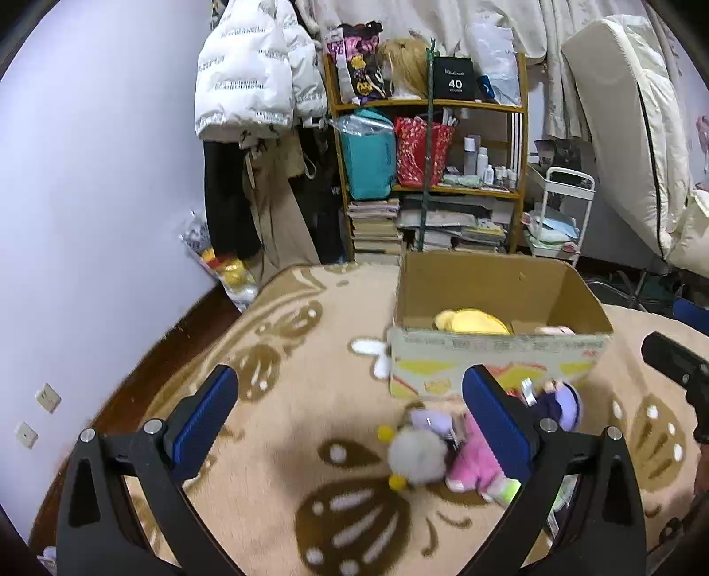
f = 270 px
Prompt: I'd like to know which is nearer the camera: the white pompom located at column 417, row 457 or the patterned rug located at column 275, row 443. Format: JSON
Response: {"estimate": "white pompom"}

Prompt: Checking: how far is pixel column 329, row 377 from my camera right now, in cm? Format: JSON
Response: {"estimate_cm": 32.6}

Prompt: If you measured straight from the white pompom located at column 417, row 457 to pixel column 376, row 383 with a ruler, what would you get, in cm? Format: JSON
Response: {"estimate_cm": 11.6}

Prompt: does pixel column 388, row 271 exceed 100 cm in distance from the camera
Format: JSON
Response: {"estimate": false}

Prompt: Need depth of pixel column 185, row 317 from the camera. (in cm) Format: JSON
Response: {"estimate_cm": 105.2}

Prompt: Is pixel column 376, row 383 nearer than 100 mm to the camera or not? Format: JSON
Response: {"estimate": false}

